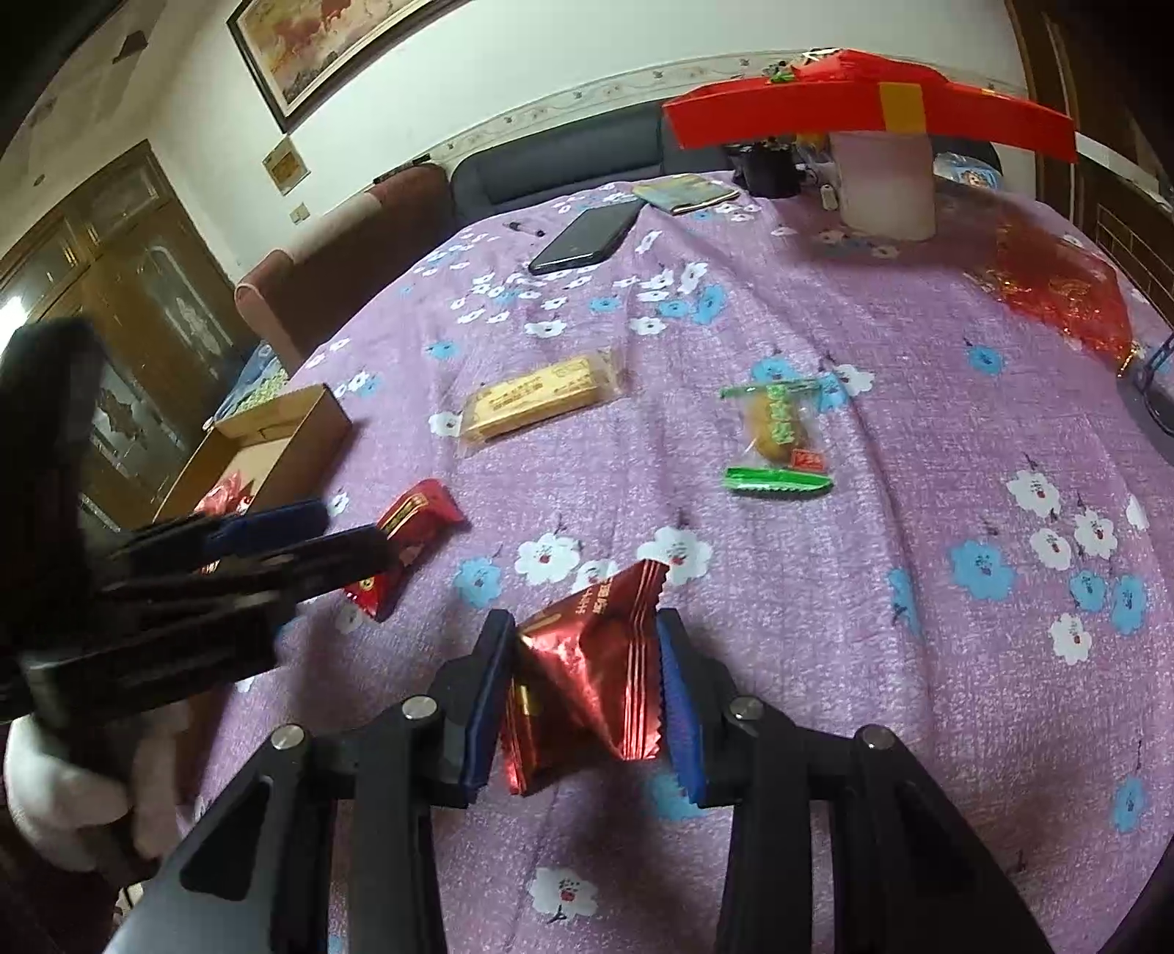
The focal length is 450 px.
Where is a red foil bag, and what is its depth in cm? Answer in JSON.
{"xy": [425, 511], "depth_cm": 18.8}
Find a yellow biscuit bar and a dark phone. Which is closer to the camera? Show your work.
Yellow biscuit bar: pixel (569, 385), depth ≈ 21.7 cm
Dark phone: pixel (596, 233), depth ≈ 36.6 cm
Depths: 21.7 < 36.6
Closer to the camera: yellow biscuit bar
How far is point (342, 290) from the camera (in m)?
1.198
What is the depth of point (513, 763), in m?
0.113
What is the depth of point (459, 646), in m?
0.158
